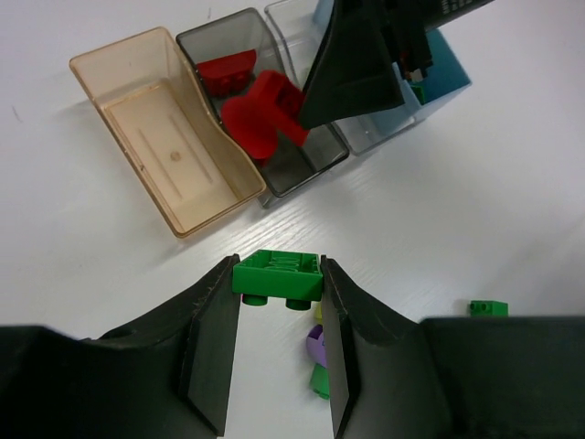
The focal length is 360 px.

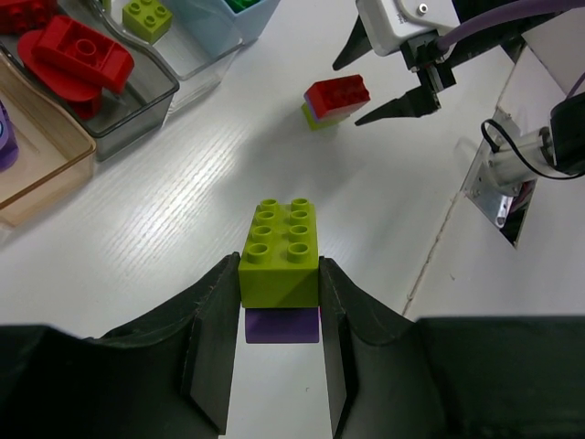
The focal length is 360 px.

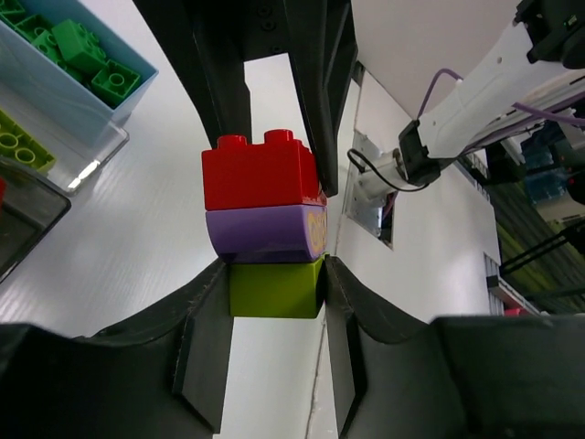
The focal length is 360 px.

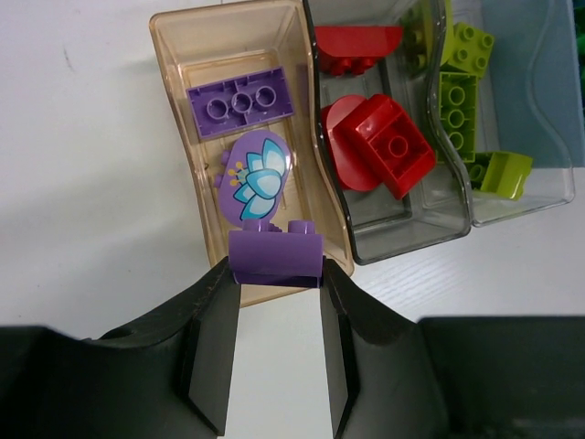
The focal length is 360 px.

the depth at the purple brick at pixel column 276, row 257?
12.2 centimeters
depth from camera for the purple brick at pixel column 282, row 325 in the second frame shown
14.6 centimeters
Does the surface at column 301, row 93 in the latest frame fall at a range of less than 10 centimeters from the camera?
nope
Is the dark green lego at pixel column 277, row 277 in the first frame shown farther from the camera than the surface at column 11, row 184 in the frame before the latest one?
nope
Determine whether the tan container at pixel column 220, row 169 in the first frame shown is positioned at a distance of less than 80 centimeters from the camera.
yep
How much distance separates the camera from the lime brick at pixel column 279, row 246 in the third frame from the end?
15.0 centimeters
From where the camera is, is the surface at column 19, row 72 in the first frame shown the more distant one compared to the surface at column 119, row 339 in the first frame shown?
yep
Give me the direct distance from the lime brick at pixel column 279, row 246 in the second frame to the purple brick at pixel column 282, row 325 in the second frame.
3.3 centimeters
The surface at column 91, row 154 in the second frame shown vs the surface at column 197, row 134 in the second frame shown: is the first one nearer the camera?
yep
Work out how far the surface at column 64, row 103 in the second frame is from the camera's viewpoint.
24.9 centimeters
